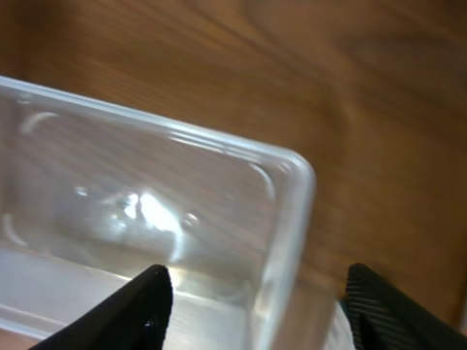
**Question:** Figure out whether the container near (98, 190) lies left or right of the hand.
**Answer:** left

**Question:** How far in front of the tool tip does the container near (98, 190) sit along the tool axis, ignoring sideways offset (cm)? Digits only.
**Answer:** 22.2

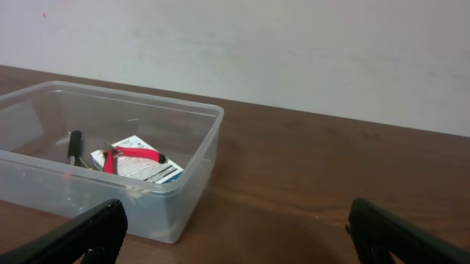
**Question:** Figure out whether the container near (53, 108) lies left or right of the hand.
**Answer:** left

**Question:** How far in front of the tool tip does the container near (53, 108) sit along the tool axis, ignoring sideways offset (cm)? Digits only.
**Answer:** 30.7

